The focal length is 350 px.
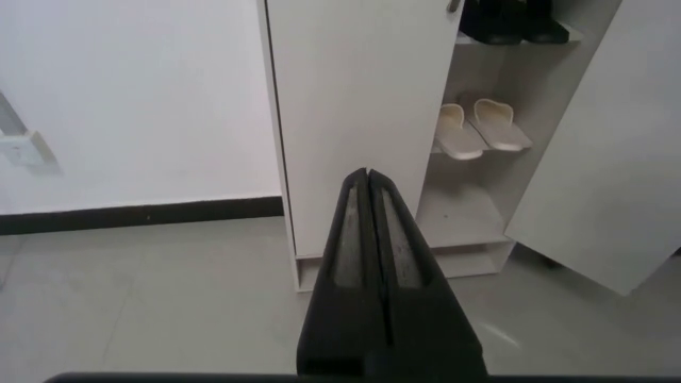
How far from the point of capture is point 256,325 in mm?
724

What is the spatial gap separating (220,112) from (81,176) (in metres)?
0.369

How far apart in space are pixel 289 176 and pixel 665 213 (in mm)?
579

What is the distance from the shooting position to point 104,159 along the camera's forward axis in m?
0.774

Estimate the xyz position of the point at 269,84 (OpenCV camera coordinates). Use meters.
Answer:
(-0.083, -0.135, 0.423)

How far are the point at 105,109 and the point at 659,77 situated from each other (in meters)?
0.923

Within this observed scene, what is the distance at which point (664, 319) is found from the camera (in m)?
0.737

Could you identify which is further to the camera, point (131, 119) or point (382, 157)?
point (131, 119)

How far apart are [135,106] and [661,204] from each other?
0.941 meters

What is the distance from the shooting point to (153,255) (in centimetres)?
84.0

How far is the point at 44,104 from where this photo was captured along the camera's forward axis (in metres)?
0.683

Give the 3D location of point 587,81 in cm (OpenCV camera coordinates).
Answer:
(36.2, -16.6, 50.1)

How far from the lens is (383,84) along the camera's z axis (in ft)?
1.485

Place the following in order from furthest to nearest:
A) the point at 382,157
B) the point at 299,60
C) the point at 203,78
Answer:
the point at 203,78 → the point at 382,157 → the point at 299,60

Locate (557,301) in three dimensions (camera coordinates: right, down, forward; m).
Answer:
(0.484, 0.234, 0.764)

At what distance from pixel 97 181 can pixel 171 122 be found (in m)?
0.252

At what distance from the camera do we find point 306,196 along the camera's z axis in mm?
559

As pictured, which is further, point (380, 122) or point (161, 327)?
point (161, 327)

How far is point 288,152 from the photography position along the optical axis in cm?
49.7

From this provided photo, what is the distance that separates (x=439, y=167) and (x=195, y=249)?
2.102ft

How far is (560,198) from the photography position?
0.622 metres

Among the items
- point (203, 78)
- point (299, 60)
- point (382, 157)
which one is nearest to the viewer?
point (299, 60)

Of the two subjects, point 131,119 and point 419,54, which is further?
point 131,119
